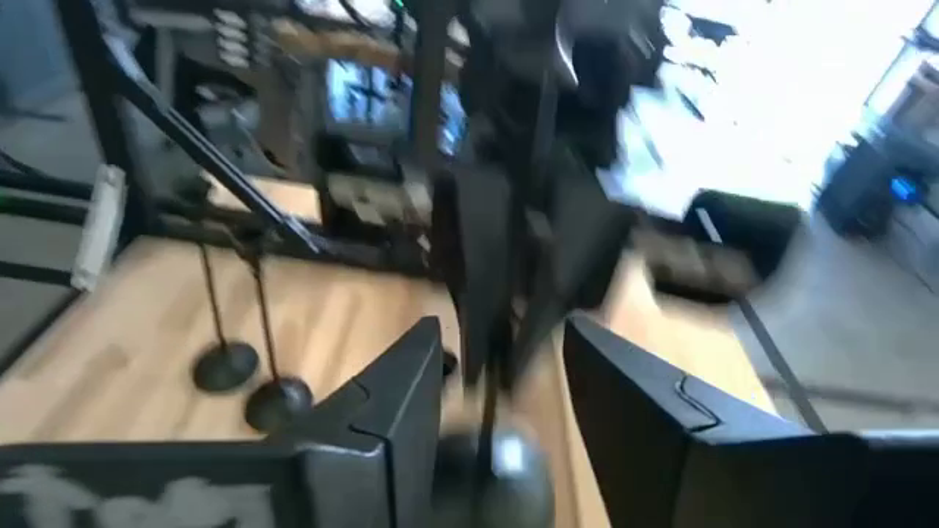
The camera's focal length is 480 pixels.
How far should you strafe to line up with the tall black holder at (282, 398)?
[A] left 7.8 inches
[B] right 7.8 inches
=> [A] left 7.8 inches
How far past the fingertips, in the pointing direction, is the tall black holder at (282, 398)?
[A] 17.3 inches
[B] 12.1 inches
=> [B] 12.1 inches
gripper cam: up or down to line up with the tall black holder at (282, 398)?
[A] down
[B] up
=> [A] down
